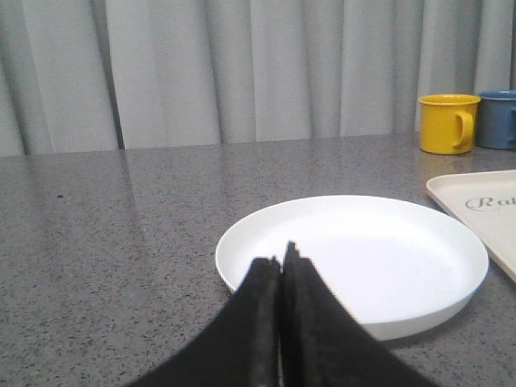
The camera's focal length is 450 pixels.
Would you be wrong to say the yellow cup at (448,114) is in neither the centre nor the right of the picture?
Yes.
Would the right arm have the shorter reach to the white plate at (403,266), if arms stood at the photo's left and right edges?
Yes.
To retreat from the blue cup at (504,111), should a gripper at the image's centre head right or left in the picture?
Left.
